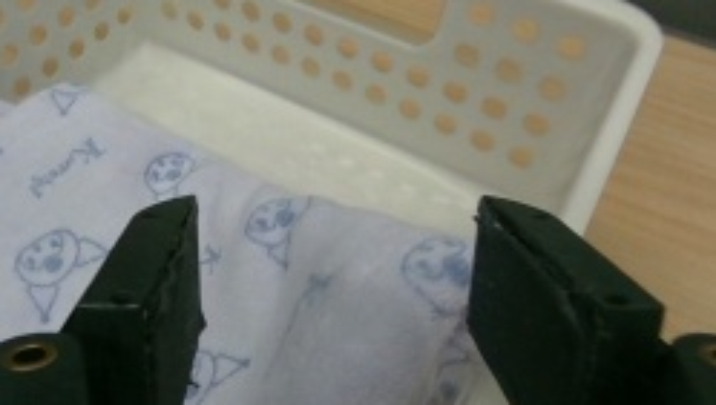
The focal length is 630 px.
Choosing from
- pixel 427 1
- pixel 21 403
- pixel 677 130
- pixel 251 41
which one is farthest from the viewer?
pixel 427 1

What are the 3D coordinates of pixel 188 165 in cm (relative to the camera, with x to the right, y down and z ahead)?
(-5.6, -1.2, 20.2)

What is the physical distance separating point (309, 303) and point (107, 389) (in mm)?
69

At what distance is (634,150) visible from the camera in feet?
0.901

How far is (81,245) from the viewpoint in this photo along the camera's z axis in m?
0.176

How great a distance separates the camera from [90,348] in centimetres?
6.7

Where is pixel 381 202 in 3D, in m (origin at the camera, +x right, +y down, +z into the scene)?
(0.008, 0.000, 0.239)

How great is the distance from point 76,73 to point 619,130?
0.211 metres

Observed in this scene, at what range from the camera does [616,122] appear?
0.159 meters

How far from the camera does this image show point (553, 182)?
22.4 cm

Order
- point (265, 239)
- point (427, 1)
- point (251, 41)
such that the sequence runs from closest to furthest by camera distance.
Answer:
1. point (265, 239)
2. point (251, 41)
3. point (427, 1)

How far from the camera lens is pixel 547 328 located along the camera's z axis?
0.260 feet

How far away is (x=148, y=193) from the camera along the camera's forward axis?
0.630ft

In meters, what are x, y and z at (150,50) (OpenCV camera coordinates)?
(-0.097, -0.071, 0.284)

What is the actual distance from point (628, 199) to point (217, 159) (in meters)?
0.160

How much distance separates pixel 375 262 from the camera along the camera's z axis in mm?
133

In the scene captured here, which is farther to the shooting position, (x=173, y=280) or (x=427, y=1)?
(x=427, y=1)

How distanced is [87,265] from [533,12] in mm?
154

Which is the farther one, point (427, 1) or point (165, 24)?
point (427, 1)

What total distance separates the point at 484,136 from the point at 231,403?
137mm

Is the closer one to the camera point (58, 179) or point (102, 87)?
point (58, 179)

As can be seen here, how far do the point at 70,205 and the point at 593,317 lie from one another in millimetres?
161

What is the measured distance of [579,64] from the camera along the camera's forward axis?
0.658ft
